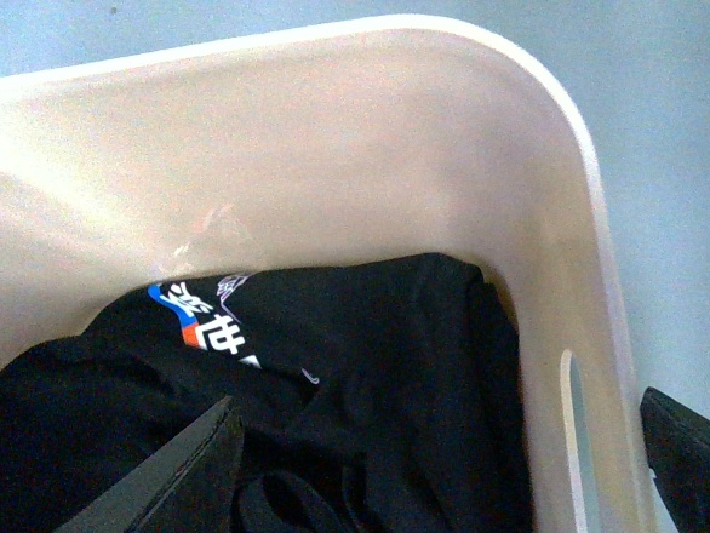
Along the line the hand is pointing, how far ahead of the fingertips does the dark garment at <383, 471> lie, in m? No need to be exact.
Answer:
0.08
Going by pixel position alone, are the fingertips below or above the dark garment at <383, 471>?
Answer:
above
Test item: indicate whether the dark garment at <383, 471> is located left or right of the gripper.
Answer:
left
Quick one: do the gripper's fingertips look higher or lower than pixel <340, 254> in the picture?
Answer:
lower
